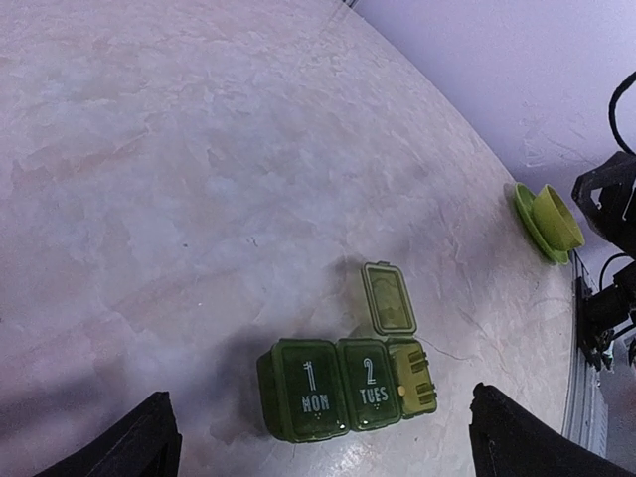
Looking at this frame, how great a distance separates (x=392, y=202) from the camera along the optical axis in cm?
27.2

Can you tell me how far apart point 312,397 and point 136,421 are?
0.067m

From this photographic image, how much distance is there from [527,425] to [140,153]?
0.197 m

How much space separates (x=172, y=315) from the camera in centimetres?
13.4

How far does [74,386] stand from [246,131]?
18.0 centimetres

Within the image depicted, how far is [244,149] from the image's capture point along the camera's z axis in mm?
211

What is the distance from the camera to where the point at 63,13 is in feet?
0.601

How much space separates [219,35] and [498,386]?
1.237ft

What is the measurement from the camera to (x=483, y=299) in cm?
27.5

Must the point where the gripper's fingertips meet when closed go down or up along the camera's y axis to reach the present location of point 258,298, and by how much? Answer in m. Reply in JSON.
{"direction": "up", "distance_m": 0.023}

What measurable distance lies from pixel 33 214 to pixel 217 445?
0.124m

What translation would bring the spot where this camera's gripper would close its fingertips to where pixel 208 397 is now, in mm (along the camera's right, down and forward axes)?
(-45, 11, 30)

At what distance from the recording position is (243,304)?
156 millimetres

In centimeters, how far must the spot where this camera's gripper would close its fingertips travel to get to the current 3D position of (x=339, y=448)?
6.4

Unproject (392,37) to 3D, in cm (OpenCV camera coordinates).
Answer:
(16.0, -44.4, 67.6)

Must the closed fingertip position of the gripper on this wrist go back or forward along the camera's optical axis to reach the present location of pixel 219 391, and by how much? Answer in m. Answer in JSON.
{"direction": "forward", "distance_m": 0.034}

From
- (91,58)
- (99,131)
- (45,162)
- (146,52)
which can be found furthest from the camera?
(146,52)

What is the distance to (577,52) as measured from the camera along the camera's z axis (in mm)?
462

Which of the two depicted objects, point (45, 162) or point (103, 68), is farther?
point (103, 68)

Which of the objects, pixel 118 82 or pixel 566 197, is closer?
pixel 118 82

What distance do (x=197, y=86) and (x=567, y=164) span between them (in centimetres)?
66.0

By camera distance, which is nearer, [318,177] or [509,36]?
[318,177]

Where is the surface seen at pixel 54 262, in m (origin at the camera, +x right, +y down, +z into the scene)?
(-0.107, 0.010, 0.114)

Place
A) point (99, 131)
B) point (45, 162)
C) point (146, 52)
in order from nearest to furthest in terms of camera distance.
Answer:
point (45, 162), point (99, 131), point (146, 52)

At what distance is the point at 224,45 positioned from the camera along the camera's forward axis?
26.9cm

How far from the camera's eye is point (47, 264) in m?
0.112

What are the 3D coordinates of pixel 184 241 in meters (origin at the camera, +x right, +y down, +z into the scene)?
(-0.063, 0.001, 0.155)
